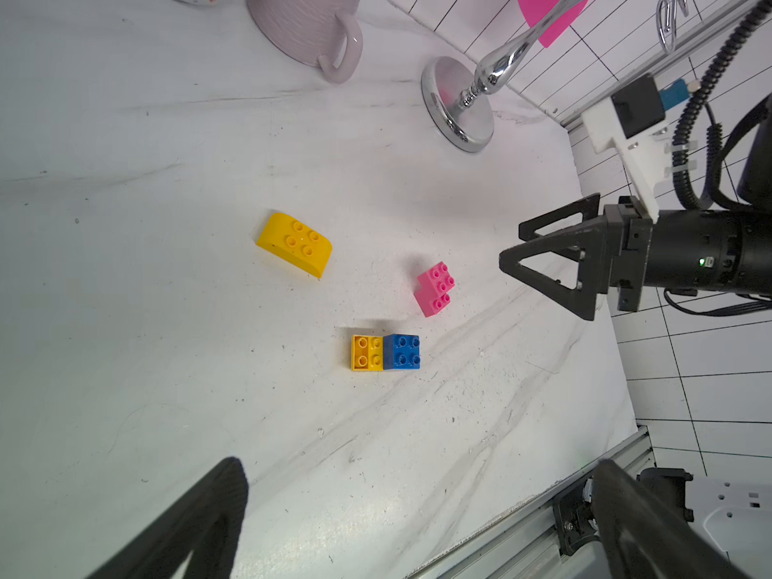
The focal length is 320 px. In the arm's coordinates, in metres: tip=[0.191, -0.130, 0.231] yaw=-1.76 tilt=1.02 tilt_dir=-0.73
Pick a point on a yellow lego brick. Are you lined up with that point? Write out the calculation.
Yellow lego brick: at (297, 244)
Where the gripper would land if it went straight down: (241, 439)
Error right in the image ≈ 0.016 m
Error up in the image ≈ 0.154 m
Image right, in the arm's axes = (cos(yaw), sin(yaw)) = (cos(-1.76), sin(-1.76)) = (-0.188, -0.982)
Image up, in the arm's axes = (-sin(yaw), cos(yaw)) = (0.982, -0.188)
Move = error right · image right + error up · image up = 0.016 · (-0.188, -0.982) + 0.154 · (0.982, -0.188) = (0.148, -0.045) m
Goal = tip + move = (0.191, -0.130) + (0.148, -0.045) = (0.339, -0.175) m
Length of the move = √(0.148² + (-0.045)²) = 0.155 m
Lined up (within 0.02 m)? 0.155 ≥ 0.02, so no
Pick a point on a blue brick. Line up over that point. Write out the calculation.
Blue brick: at (401, 344)
Where the gripper would land if it went straight down: (241, 439)
Error right in the image ≈ 0.120 m
Error up in the image ≈ 0.077 m
Image right, in the arm's axes = (cos(yaw), sin(yaw)) = (cos(-1.76), sin(-1.76)) = (-0.188, -0.982)
Image up, in the arm's axes = (-sin(yaw), cos(yaw)) = (0.982, -0.188)
Move = error right · image right + error up · image up = 0.120 · (-0.188, -0.982) + 0.077 · (0.982, -0.188) = (0.053, -0.132) m
Goal = tip + move = (0.191, -0.130) + (0.053, -0.132) = (0.244, -0.262) m
Length of the move = √(0.053² + (-0.132)²) = 0.142 m
Already lined up (within 0.02 m)? 0.142 ≥ 0.02, so no
